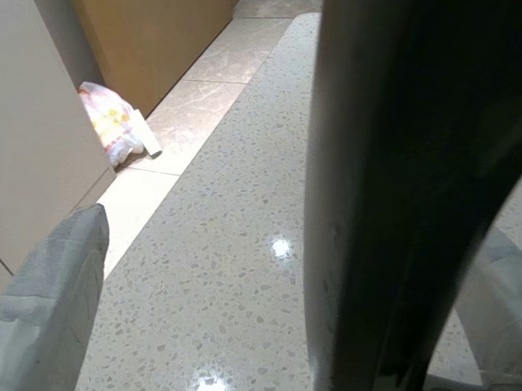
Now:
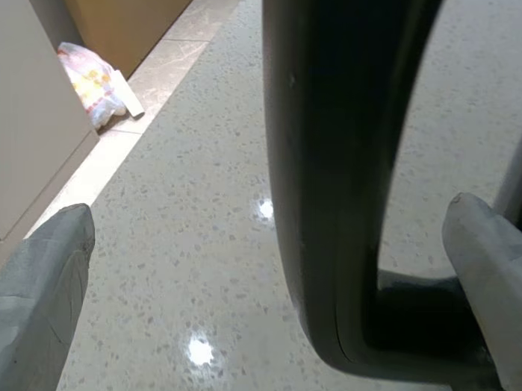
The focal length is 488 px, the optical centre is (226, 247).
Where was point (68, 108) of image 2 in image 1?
[86, 146]
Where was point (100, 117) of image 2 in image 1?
[118, 155]
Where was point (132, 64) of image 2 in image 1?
[151, 104]
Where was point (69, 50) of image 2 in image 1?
[90, 89]
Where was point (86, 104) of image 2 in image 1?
[104, 142]
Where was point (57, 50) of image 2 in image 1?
[79, 89]
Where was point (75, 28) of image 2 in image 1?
[97, 69]
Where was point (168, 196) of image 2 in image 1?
[190, 267]
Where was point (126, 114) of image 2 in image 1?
[144, 152]
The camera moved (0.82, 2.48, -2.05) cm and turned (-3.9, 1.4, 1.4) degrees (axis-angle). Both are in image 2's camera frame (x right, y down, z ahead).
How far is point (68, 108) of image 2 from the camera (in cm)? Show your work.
In image 1: (86, 146)
Lens distortion: small
Corrected for the turn = (86, 146) rotated by (3.9, -1.4, -1.4) degrees = (68, 114)
Parallax in y = 114 - 108 = 6 px, too small to triangulate
Depth by eye ≈ 157.0 cm
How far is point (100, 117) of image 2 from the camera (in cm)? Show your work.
In image 1: (118, 155)
Lens distortion: small
Corrected for the turn = (118, 155) rotated by (3.9, -1.4, -1.4) degrees = (101, 122)
Parallax in y = 122 - 117 = 5 px, too small to triangulate
Depth by eye ≈ 170.4 cm
